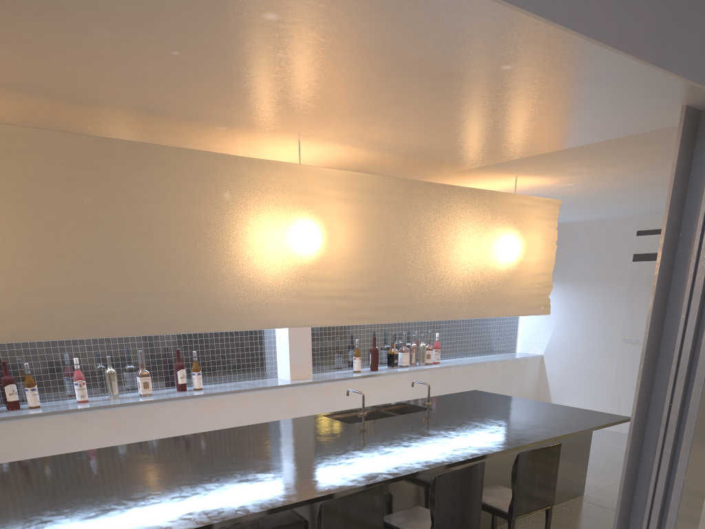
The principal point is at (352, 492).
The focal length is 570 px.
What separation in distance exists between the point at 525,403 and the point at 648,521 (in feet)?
3.59

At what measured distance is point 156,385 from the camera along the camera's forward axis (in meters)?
2.57

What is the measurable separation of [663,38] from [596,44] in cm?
19

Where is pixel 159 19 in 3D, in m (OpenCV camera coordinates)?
(-0.28, -0.69, 0.83)

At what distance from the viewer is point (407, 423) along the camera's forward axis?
2.14 m

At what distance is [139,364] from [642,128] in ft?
6.37

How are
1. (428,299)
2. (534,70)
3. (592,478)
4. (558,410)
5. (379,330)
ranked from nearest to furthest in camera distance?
1. (534,70)
2. (428,299)
3. (558,410)
4. (592,478)
5. (379,330)

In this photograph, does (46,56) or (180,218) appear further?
(180,218)

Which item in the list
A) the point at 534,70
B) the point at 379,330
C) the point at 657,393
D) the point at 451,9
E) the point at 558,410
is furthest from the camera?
the point at 379,330

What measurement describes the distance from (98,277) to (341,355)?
1.92 m

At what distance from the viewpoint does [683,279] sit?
137 cm

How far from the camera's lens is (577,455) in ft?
7.73

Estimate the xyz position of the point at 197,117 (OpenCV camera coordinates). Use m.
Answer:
(-0.36, -0.86, 1.30)

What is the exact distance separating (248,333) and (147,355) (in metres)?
0.51

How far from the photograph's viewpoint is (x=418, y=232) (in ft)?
5.88

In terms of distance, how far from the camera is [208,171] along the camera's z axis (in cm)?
137

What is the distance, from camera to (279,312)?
158cm

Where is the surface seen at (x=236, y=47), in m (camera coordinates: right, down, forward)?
(-0.19, -0.73, 0.93)

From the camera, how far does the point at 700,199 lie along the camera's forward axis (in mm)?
1310

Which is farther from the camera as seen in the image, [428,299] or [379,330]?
[379,330]

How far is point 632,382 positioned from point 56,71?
3238 millimetres

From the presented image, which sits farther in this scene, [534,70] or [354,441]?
[354,441]

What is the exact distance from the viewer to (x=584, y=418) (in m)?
2.21
